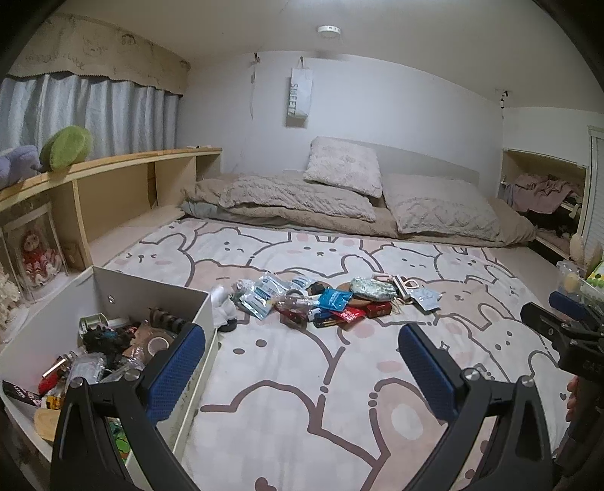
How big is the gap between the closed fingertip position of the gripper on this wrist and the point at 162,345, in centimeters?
21.5

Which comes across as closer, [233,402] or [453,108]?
[233,402]

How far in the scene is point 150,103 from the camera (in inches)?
32.02

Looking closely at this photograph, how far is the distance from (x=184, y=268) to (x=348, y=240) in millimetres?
590

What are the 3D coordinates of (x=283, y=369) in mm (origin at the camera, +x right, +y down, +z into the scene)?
(-26, 176, 337)

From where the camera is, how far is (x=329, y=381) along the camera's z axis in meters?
0.320

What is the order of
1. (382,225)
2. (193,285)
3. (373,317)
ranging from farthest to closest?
(382,225) > (193,285) > (373,317)

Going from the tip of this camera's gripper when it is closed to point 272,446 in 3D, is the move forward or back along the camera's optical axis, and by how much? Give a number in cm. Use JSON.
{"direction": "forward", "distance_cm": 8.1}

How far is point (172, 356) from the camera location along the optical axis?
0.079 metres

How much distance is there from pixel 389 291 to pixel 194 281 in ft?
1.521

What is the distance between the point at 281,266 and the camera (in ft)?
2.176

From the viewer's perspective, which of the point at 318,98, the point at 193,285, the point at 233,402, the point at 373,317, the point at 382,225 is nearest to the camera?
the point at 233,402

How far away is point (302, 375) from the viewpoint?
1.081 ft

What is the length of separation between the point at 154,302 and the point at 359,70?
1.460 m

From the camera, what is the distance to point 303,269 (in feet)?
2.154

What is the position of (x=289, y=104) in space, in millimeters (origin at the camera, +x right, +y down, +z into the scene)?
(-52, -814, 1031)

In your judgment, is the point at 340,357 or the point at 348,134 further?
the point at 348,134

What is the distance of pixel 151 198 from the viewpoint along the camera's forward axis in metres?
0.992

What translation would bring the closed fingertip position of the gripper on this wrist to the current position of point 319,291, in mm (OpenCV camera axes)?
(46, 41, 393)

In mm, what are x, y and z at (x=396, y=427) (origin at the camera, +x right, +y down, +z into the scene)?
(133, 233, 234)

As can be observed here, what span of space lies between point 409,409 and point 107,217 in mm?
1111

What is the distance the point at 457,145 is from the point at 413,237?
85.0 cm

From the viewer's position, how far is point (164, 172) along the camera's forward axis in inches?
38.14

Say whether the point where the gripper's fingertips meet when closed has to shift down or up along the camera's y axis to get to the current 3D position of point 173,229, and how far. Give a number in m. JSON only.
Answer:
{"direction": "up", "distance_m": 0.145}

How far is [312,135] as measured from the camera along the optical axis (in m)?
1.193

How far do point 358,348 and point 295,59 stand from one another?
144.4 cm

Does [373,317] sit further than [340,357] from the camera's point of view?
Yes
